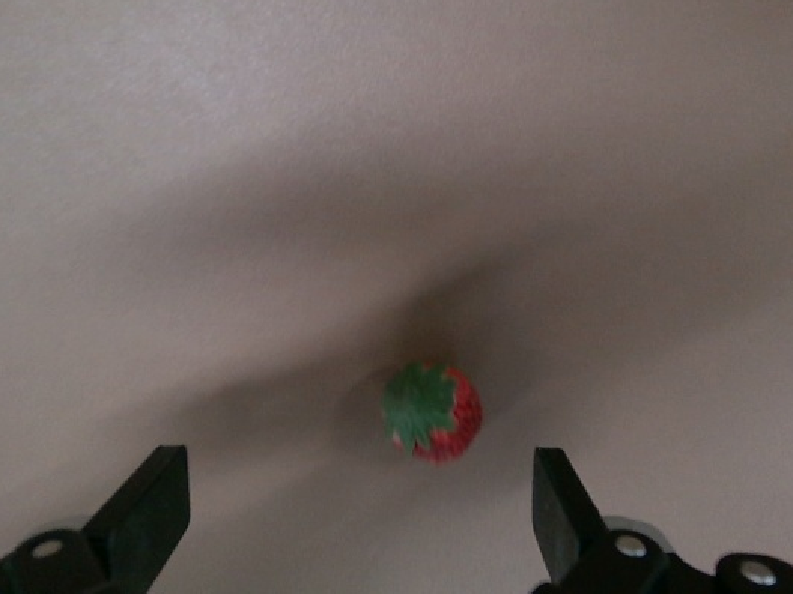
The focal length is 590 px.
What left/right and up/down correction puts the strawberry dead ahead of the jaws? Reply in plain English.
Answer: 2.1cm to the right and 0.9cm up to line up with the strawberry.
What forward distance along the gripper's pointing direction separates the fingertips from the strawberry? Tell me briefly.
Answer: Looks like 1.6cm.
